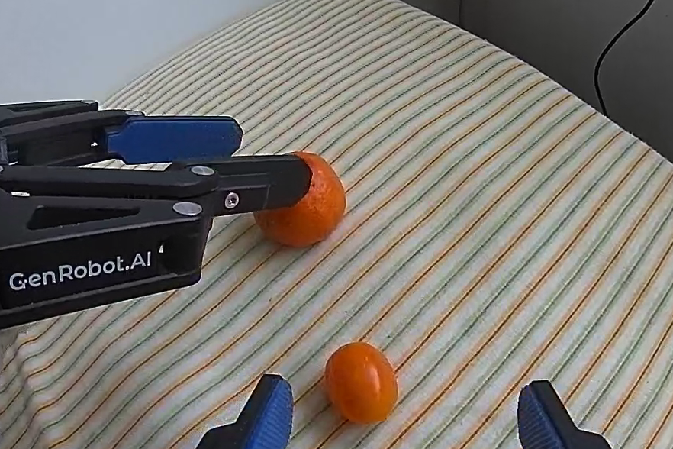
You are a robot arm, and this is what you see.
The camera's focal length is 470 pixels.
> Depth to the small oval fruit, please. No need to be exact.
15 centimetres
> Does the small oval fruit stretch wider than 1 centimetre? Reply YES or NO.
YES
